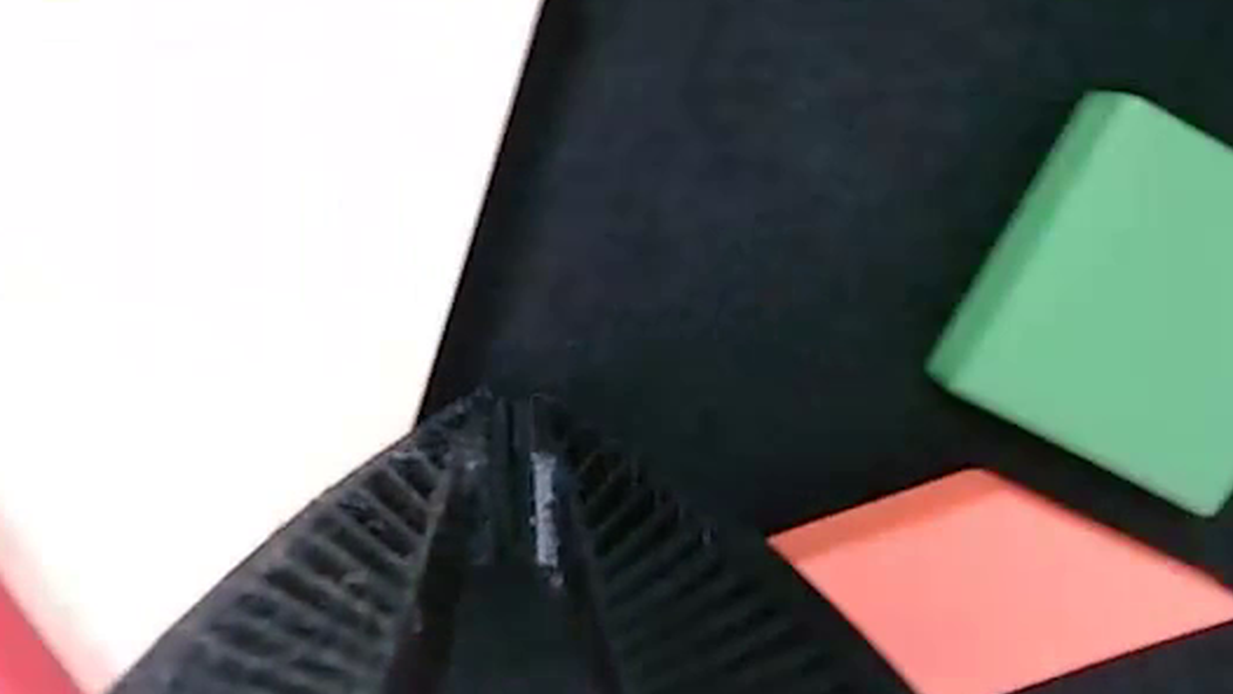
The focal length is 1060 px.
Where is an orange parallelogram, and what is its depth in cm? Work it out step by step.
Pixel: (1004, 580)
Endpoints: (972, 469), (1043, 683)
Size in the image = √((1043 − 972)² + (683 − 469)²) = 225 px
Actual size ≈ 2.6 cm
Distance = focal length × actual size ÷ size in the image = 1060 × 2.6 ÷ 225 = 12.2 cm
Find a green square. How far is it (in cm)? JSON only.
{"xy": [1147, 303], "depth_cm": 11.4}
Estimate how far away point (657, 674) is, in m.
0.088
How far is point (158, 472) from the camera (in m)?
0.121
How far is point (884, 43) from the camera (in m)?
0.114
